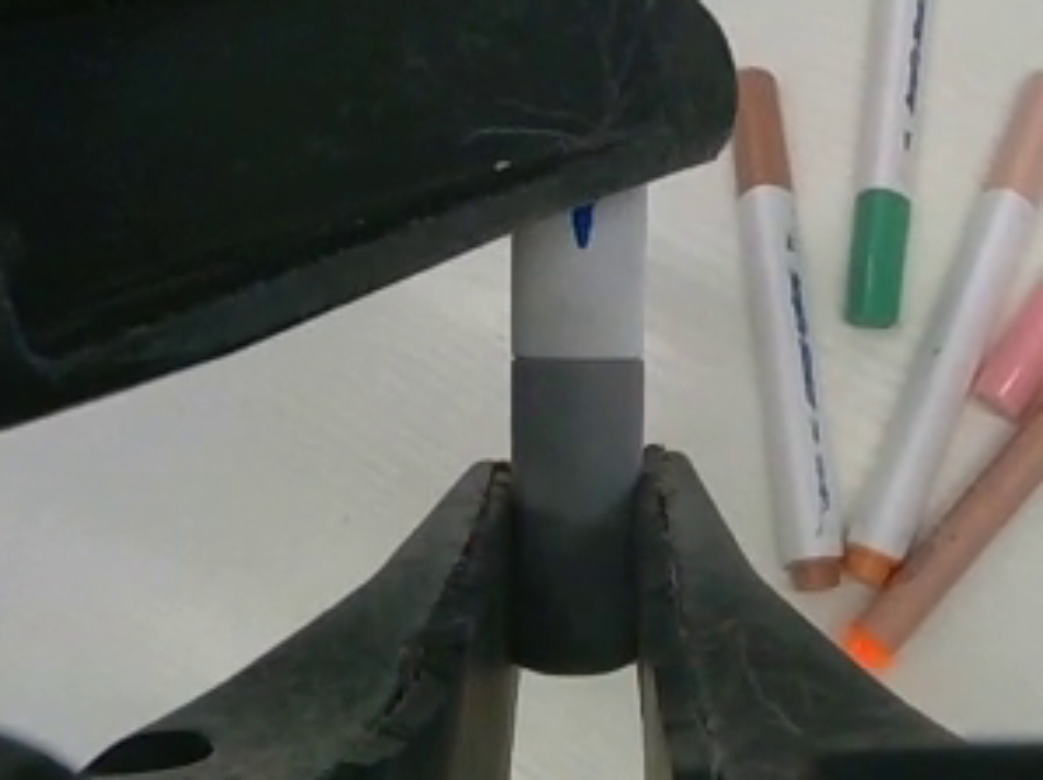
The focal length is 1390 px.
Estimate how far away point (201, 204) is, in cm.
8.8
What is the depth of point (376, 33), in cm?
10.1
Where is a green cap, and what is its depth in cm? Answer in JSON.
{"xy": [883, 215], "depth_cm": 31.4}
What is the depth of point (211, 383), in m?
0.350
